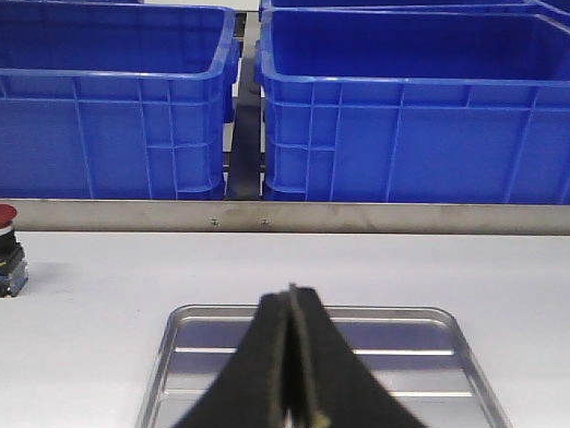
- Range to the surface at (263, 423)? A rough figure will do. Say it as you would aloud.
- seven centimetres
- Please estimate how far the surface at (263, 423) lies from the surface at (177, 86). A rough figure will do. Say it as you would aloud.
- fifty centimetres
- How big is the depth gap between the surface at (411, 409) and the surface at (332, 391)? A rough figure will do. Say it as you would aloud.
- thirty centimetres
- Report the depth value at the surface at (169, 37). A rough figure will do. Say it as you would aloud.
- eighty-one centimetres
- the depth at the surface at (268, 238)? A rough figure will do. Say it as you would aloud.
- sixty centimetres
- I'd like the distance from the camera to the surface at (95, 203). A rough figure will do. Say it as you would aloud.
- sixty centimetres
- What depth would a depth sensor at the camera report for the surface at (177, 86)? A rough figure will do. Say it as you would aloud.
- fifty-three centimetres
